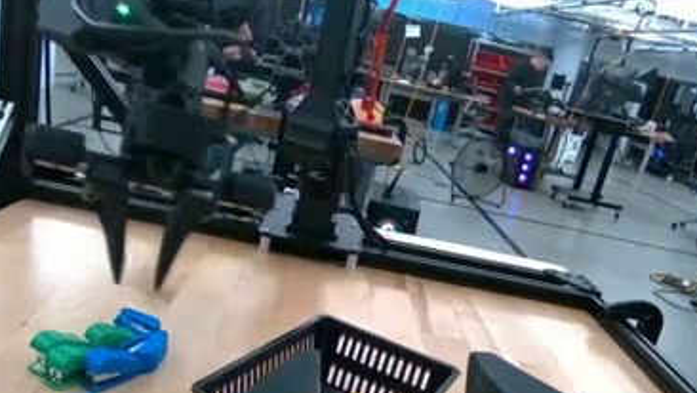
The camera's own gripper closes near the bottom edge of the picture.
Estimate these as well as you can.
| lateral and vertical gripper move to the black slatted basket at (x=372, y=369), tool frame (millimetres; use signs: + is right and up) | [11, -168] |
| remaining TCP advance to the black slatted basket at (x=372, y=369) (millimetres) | 306 |
